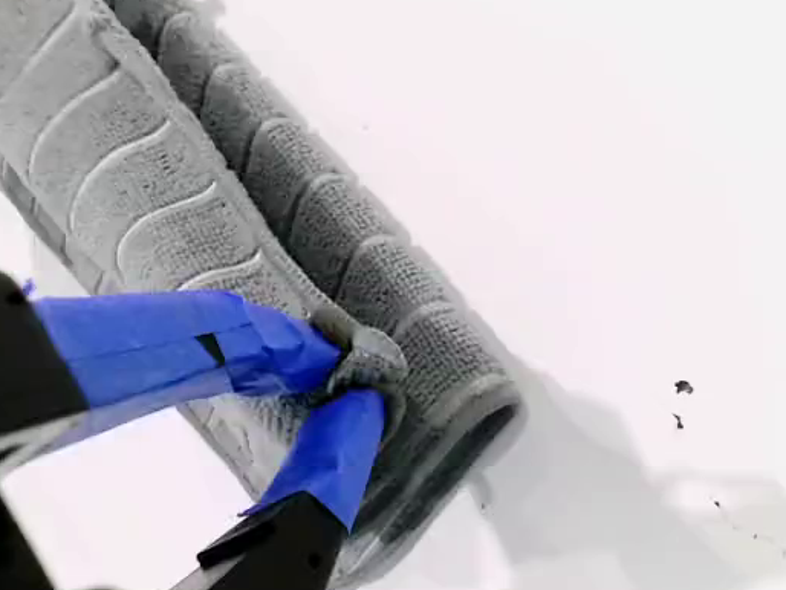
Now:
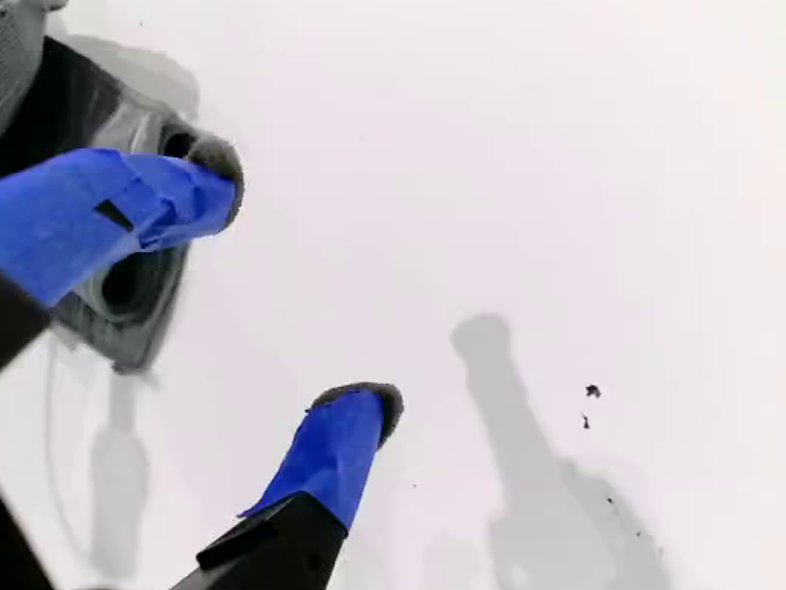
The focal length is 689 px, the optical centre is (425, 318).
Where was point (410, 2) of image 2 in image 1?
out of view
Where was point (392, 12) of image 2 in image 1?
out of view
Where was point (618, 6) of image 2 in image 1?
out of view
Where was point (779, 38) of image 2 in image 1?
out of view
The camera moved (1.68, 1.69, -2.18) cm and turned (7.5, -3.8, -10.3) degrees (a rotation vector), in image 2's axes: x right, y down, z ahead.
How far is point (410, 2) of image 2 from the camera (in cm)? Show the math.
In image 1: out of view, so can't triangulate
Estimated depth ≈ 20.9 cm
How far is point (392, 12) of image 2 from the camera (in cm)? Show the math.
In image 1: out of view, so can't triangulate
Estimated depth ≈ 21.3 cm
